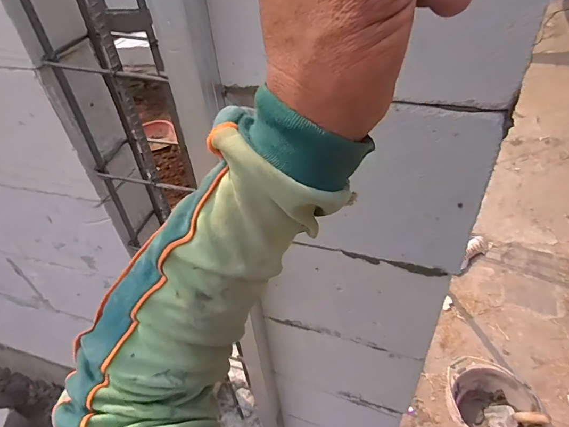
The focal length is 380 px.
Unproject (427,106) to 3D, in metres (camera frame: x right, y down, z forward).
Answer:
(0.123, -0.092, 0.330)

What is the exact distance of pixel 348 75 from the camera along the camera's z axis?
0.151m

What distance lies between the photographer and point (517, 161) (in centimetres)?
232.1

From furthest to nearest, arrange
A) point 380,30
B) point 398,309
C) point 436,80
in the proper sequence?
point 398,309, point 436,80, point 380,30

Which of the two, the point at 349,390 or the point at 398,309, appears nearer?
the point at 398,309

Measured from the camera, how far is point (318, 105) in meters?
0.158

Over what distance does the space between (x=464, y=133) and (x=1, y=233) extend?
853 mm

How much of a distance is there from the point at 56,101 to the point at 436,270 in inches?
20.00

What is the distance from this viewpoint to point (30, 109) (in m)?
0.531

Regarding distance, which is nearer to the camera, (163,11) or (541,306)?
(163,11)

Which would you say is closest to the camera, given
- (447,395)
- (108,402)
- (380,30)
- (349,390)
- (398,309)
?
(380,30)

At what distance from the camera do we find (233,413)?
1098 millimetres

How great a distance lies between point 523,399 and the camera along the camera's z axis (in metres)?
1.250

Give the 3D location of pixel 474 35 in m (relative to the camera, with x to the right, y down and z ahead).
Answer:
(0.142, -0.133, 0.287)

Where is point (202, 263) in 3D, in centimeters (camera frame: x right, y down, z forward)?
(-4.4, 2.7, 20.6)

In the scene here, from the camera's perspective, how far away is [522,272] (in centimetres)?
180.7

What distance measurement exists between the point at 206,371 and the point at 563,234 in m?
2.274

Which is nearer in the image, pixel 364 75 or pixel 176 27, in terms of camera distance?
pixel 364 75

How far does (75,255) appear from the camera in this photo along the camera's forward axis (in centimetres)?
71.4

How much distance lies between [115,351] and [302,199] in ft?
0.489

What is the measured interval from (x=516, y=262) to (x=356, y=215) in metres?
1.806

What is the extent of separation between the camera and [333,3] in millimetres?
142

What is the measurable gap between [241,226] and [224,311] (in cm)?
6.2
